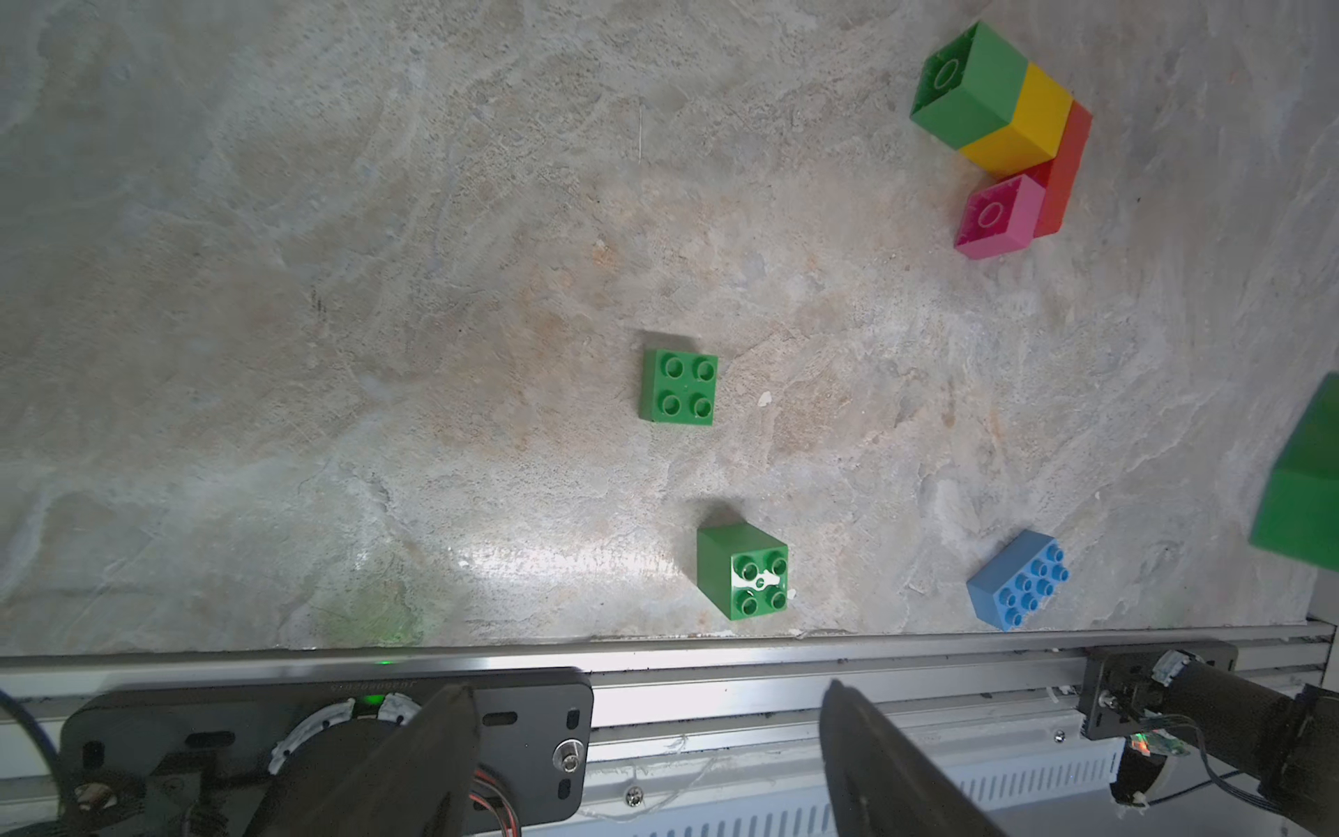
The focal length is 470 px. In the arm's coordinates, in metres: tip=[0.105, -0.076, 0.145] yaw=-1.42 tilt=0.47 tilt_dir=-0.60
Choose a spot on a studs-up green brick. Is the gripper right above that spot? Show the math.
Studs-up green brick: pixel (741, 556)
Spot straight below the gripper: (555, 515)
Error right in the image ≈ 0.080 m
Error up in the image ≈ -0.016 m
Image right, in the arm's axes = (cos(yaw), sin(yaw)) = (cos(-1.42), sin(-1.42)) = (0.150, -0.989)
Image up, in the arm's axes = (-sin(yaw), cos(yaw)) = (0.989, 0.150)
Move = error right · image right + error up · image up = 0.080 · (0.150, -0.989) + (-0.016) · (0.989, 0.150) = (-0.004, -0.082) m
New position = tip + move = (0.105, -0.076) + (-0.004, -0.082) = (0.101, -0.158) m
Distance to move = √((-0.004)² + (-0.082)²) = 0.082 m
Lined up (within 0.02 m)? 0.082 ≥ 0.02, so no
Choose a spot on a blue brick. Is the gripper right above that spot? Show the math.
Blue brick: pixel (1011, 588)
Spot straight below the gripper: (555, 515)
Error right in the image ≈ 0.294 m
Error up in the image ≈ -0.070 m
Image right, in the arm's axes = (cos(yaw), sin(yaw)) = (cos(-1.42), sin(-1.42)) = (0.150, -0.989)
Image up, in the arm's axes = (-sin(yaw), cos(yaw)) = (0.989, 0.150)
Move = error right · image right + error up · image up = 0.294 · (0.150, -0.989) + (-0.070) · (0.989, 0.150) = (-0.025, -0.301) m
New position = tip + move = (0.105, -0.076) + (-0.025, -0.301) = (0.080, -0.377) m
Distance to move = √((-0.025)² + (-0.301)²) = 0.302 m
Lined up (within 0.02 m)? 0.302 ≥ 0.02, so no
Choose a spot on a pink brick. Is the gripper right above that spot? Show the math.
Pink brick: pixel (1001, 210)
Spot straight below the gripper: (555, 515)
Error right in the image ≈ 0.248 m
Error up in the image ≈ 0.146 m
Image right, in the arm's axes = (cos(yaw), sin(yaw)) = (cos(-1.42), sin(-1.42)) = (0.150, -0.989)
Image up, in the arm's axes = (-sin(yaw), cos(yaw)) = (0.989, 0.150)
Move = error right · image right + error up · image up = 0.248 · (0.150, -0.989) + 0.146 · (0.989, 0.150) = (0.182, -0.223) m
New position = tip + move = (0.105, -0.076) + (0.182, -0.223) = (0.287, -0.299) m
Distance to move = √(0.182² + (-0.223)²) = 0.288 m
Lined up (within 0.02 m)? 0.288 ≥ 0.02, so no
